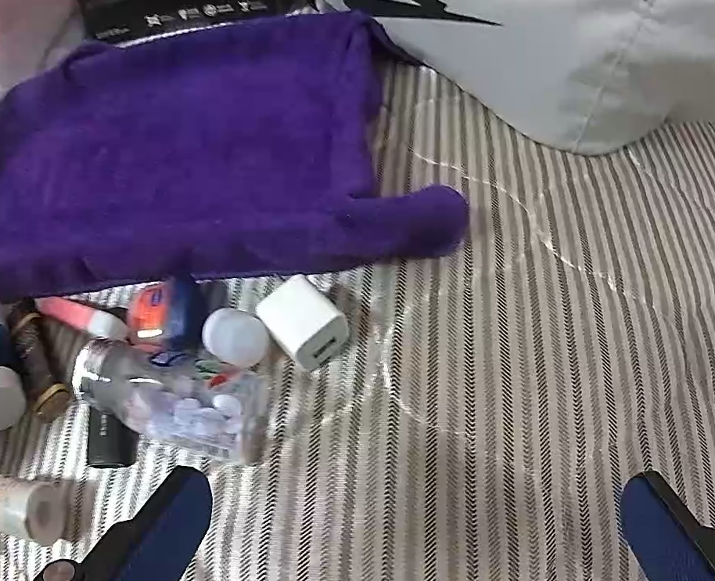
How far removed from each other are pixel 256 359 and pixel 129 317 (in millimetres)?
67

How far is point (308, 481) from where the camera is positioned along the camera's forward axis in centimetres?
18.2

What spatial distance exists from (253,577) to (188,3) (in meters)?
0.454

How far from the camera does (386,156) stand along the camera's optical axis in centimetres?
27.6

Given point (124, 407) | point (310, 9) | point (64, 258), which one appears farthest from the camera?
point (310, 9)

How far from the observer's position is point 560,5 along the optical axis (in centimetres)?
19.7

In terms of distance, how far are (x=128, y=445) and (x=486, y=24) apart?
0.283m

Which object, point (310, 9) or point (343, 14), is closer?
point (343, 14)

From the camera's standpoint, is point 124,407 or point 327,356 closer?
point 124,407

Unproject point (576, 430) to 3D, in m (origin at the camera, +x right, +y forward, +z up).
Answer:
(0.092, 0.182, -0.058)

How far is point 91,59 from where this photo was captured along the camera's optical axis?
328 millimetres

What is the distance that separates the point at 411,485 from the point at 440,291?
0.091 meters

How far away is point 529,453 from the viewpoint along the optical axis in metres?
0.179

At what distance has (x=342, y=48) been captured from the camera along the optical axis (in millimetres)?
298

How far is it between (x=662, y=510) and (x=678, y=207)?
0.779 ft

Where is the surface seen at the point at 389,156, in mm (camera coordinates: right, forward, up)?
(18, 276, 79)

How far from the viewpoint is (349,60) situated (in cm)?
28.3

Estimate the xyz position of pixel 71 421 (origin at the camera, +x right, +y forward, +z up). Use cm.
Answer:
(-14.5, 20.4, -6.1)

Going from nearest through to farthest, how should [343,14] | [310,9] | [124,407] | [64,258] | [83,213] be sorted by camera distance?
[124,407]
[64,258]
[83,213]
[343,14]
[310,9]

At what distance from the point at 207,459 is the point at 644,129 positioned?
30.8cm

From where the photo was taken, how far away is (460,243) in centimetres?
23.7

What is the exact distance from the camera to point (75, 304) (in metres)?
0.214
